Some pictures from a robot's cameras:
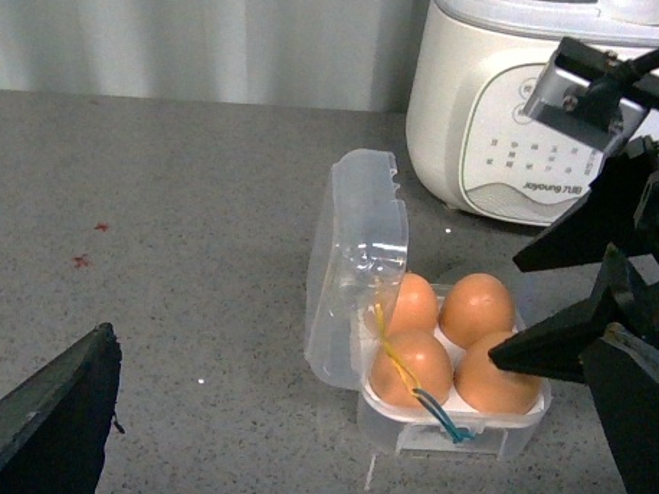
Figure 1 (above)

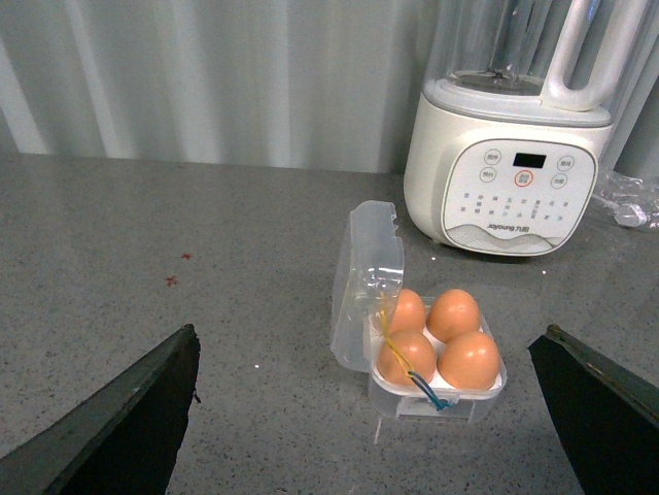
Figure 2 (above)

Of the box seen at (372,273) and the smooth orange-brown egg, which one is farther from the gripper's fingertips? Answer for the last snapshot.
smooth orange-brown egg
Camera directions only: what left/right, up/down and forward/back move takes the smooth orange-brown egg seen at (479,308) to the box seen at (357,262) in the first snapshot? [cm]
7.5 left / 3.0 up / 7.5 back
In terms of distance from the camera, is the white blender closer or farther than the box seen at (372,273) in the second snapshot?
farther
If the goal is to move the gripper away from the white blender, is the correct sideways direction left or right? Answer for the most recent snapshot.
left
